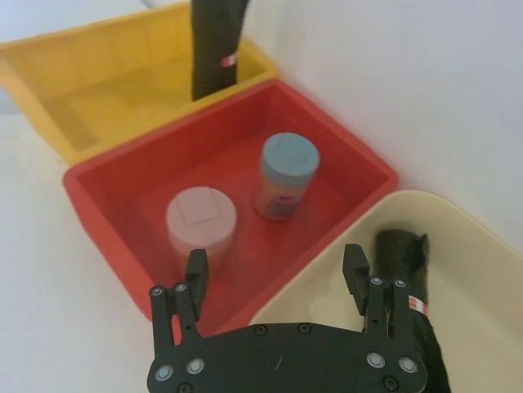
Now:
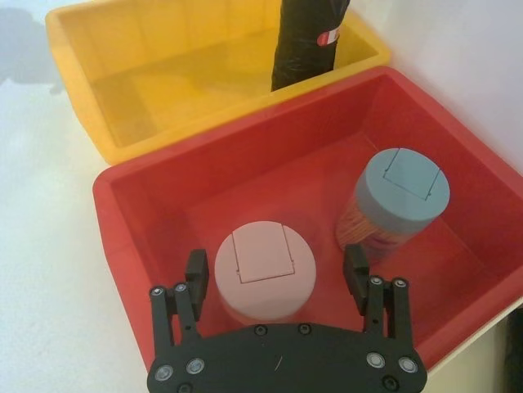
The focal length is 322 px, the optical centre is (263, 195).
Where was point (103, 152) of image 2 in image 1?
[64, 155]
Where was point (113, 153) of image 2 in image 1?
[73, 155]
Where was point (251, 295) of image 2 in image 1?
[195, 232]
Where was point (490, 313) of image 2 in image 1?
[348, 225]
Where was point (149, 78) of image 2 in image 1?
[84, 99]
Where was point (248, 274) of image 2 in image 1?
[192, 220]
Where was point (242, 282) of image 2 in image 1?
[187, 225]
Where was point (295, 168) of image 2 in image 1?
[218, 160]
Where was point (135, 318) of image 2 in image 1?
[113, 263]
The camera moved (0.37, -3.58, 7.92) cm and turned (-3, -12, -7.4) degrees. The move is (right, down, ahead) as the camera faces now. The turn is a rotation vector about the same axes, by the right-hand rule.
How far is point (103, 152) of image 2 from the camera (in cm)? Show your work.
Same point in image 1: (64, 155)
Lens distortion: small
With the camera's turn undone = (64, 155) rotated by (3, 12, 7.4) degrees = (153, 123)
Parallax in x = 153 - 103 = 50 px
Pixels from centre = 153 - 263 = -110 px
Depth = (focal length * move right - pixels from centre * move ahead) / parallax = (322 * 0.37 - (-110) * 7.92) / 50 = (119.14 - (-871.2)) / 50 = 990.34 / 50 = 19.8 cm
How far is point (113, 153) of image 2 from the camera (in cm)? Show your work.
Same point in image 1: (73, 155)
Lens distortion: small
With the camera's turn undone = (73, 155) rotated by (3, 12, 7.4) degrees = (161, 124)
Parallax in x = 161 - 113 = 48 px
Pixels from centre = 161 - 263 = -102 px
Depth = (focal length * move right - pixels from centre * move ahead) / parallax = (322 * 0.37 - (-102) * 7.92) / 48 = (119.14 - (-807.84)) / 48 = 926.98 / 48 = 19.3 cm
